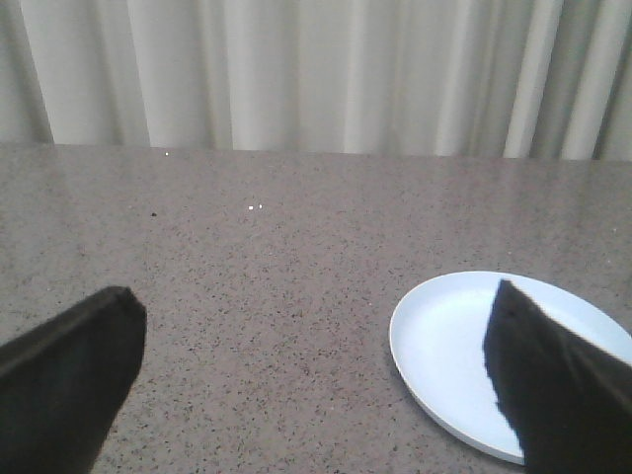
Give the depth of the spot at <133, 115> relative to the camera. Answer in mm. Roughly 752 millimeters.
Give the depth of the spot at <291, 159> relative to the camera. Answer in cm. Roughly 71.5 centimeters.
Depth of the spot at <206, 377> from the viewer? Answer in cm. Roughly 36.2 centimeters.
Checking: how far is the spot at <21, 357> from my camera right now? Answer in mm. Roughly 68 millimeters.
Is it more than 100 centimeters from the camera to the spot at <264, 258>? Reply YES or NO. NO.
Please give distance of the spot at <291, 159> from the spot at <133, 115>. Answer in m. Roughly 0.259 meters.
